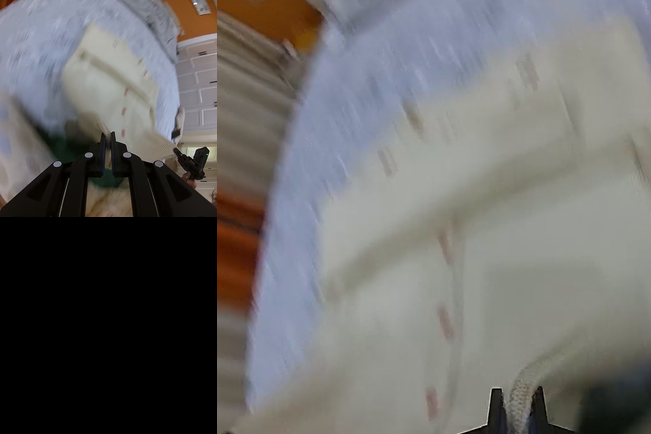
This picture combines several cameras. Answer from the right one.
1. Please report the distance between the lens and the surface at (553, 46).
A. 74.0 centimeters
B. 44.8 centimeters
B
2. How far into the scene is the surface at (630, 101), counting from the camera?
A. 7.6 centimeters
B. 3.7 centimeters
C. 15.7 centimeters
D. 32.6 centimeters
D
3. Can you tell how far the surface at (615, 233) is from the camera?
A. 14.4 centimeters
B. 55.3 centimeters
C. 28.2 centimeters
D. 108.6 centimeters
C
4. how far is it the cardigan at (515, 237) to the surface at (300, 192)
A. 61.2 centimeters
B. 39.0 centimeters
A
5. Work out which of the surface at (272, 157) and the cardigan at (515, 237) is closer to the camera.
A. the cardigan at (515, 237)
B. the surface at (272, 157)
A
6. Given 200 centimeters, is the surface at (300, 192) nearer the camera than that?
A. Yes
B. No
A
